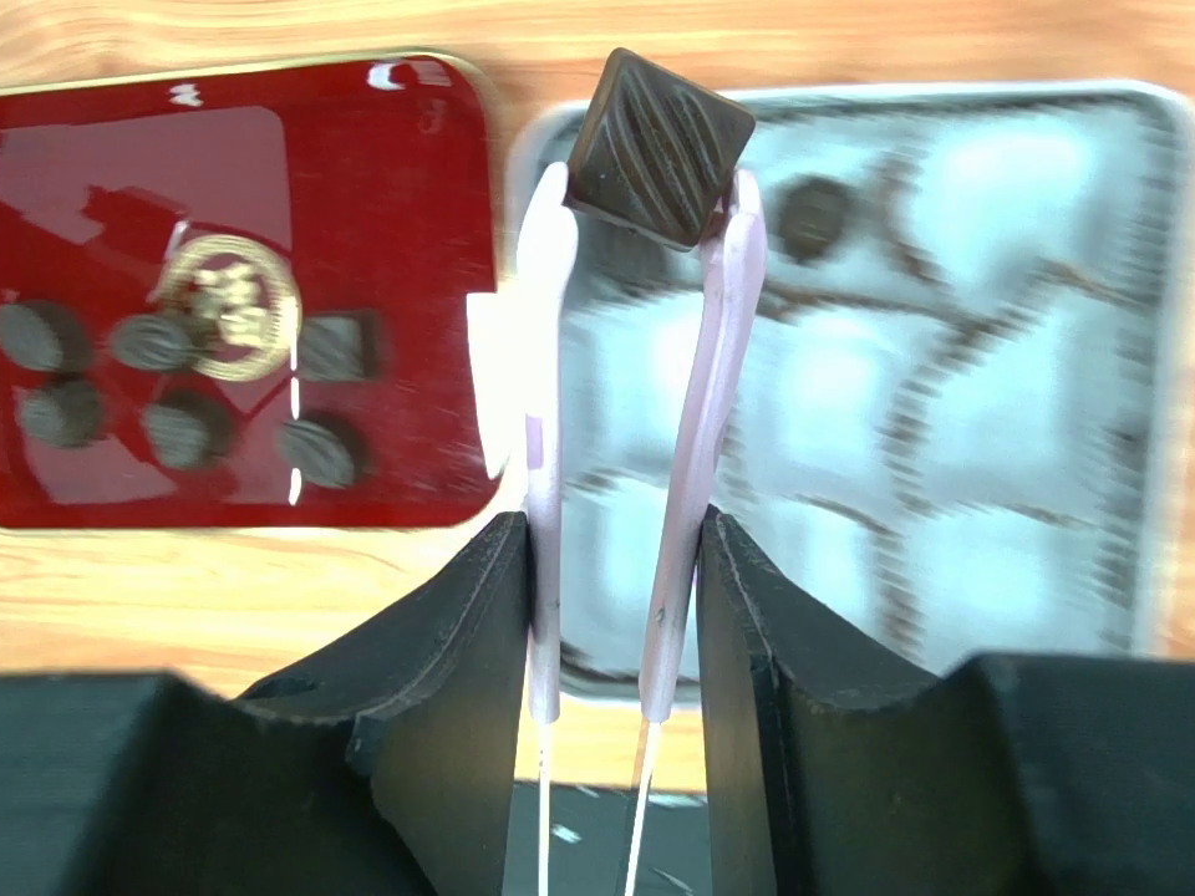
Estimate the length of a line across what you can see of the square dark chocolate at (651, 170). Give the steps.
Real span ≈ 2.5 cm
Edge pixels: (629, 227), (687, 80)
Apparent span = √((687 − 629)² + (227 − 80)²) = 158 px
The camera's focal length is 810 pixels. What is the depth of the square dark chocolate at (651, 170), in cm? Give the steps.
Depth = focal length × real span / apparent span = 810 × 2.5 / 158 = 12.8 cm
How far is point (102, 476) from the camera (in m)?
0.33
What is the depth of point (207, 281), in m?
0.31
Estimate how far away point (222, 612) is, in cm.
33.2
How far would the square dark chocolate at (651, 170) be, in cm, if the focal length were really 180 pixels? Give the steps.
Depth = focal length × real span / apparent span = 180 × 2.5 / 158 = 2.8 cm
